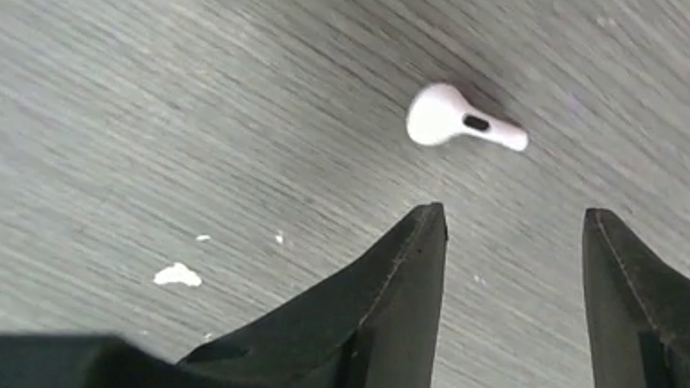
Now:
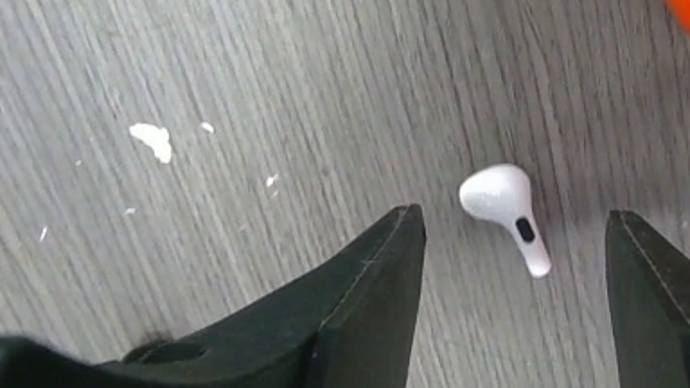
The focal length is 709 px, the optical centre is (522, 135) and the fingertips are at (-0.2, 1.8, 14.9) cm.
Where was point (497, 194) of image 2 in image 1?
[437, 115]
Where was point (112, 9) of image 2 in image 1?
[66, 213]
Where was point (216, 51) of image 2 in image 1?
[158, 181]
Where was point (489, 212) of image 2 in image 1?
[444, 132]
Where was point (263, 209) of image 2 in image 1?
[293, 261]
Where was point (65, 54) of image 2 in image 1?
[67, 269]
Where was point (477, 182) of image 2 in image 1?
[415, 117]
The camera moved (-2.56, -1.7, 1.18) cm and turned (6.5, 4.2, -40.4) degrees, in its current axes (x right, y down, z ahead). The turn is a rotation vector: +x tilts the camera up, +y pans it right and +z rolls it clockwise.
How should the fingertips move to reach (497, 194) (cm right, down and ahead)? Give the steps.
Match in image 1: (437, 115)
Lens distortion: small
Without the rotation = (437, 115) rotated by (-6.5, -4.2, 40.4) degrees = (394, 121)
Parallax in x = 394 - 497 = -103 px
Pixels from centre = 394 - 522 = -128 px
Depth = (focal length · move right - pixels from centre · move ahead) / parallax = (709 · (-2.56) - (-128) · 1.18) / (-103) = (-1815.04 - (-151.04)) / (-103) = -1664 / (-103) = 16.2 cm
Right of the camera = (x - centre x) · depth / focal length = (497 - 522) · 16.2 / 709 = -0.6 cm
Down from the camera = (y - centre y) · depth / focal length = (194 - 135) · 16.2 / 709 = 1.3 cm
Offset = (right, down, depth) - fingertips = (-0.6, 1.3, 16.2) - (-0.2, 1.8, 14.9) = (-0.4, -0.5, 1.3) cm
Would closing now pinch that exact spot? maybe
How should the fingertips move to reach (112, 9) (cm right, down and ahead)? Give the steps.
Match in image 1: (66, 213)
Lens distortion: small
Without the rotation = (66, 213) rotated by (-6.5, -4.2, 40.4) degrees = (31, -54)
Parallax in x = 31 - 112 = -81 px
Pixels from centre = 31 - 522 = -491 px
Depth = (focal length · move right - pixels from centre · move ahead) / parallax = (709 · (-2.56) - (-491) · 1.18) / (-81) = (-1815.04 - (-579.38)) / (-81) = -1235.66 / (-81) = 15.3 cm
Right of the camera ≈ -9.0 cm
Down from the camera ≈ -2.7 cm
Offset = (right, down, depth) - fingertips = (-9.0, -2.7, 15.3) - (-0.2, 1.8, 14.9) = (-8.8, -4.5, 0.4) cm
Would closing now pinch that exact spot? no
